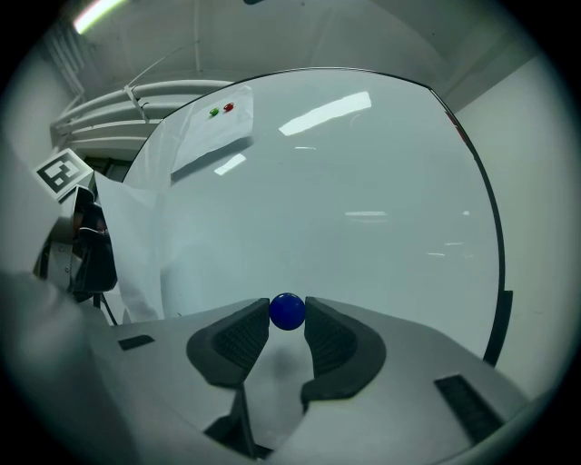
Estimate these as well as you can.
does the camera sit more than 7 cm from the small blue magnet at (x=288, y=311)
Yes
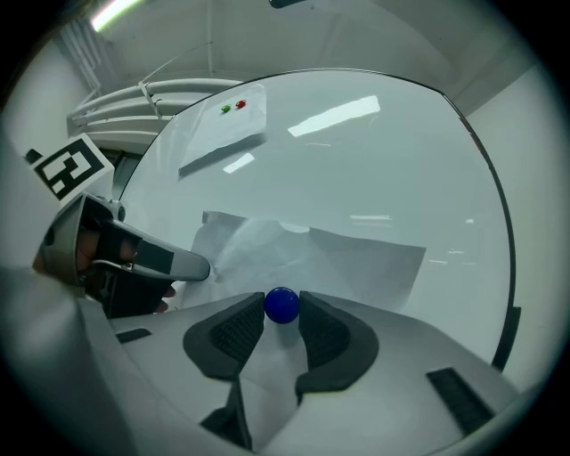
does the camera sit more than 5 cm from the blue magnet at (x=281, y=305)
Yes
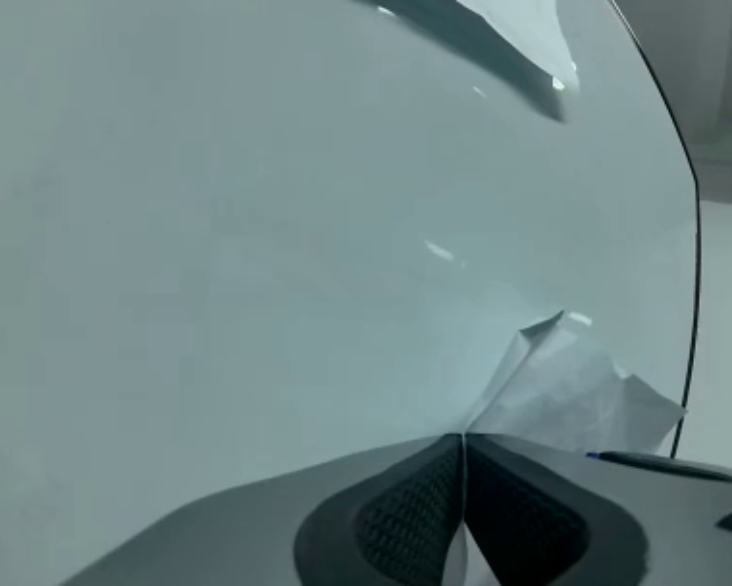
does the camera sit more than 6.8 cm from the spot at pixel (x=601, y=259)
Yes
